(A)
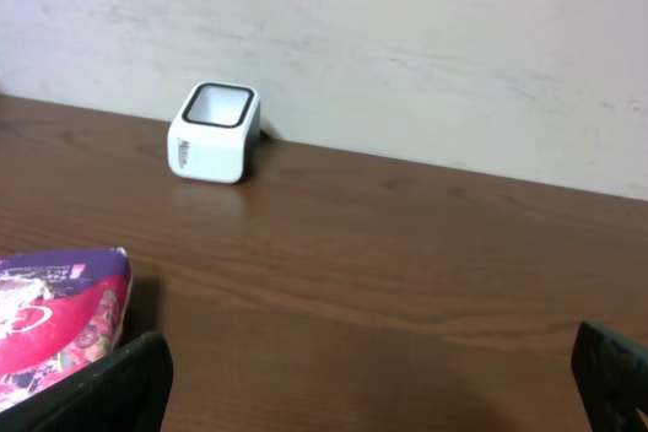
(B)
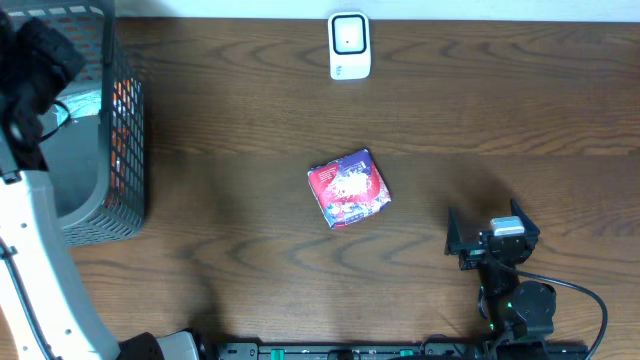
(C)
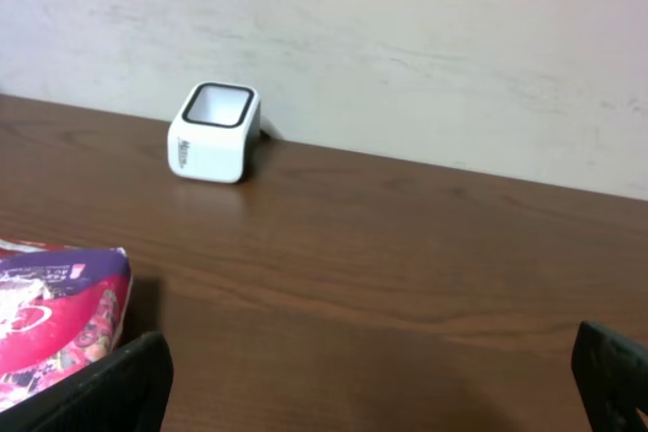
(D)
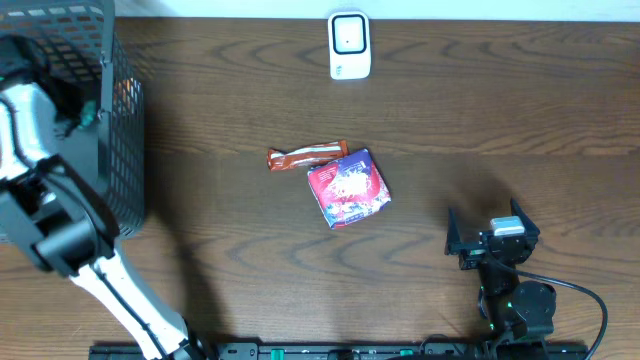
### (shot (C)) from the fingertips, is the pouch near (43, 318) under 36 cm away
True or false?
True.

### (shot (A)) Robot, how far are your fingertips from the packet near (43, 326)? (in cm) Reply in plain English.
20.5 cm.

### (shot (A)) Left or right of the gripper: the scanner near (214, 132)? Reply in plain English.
Left!

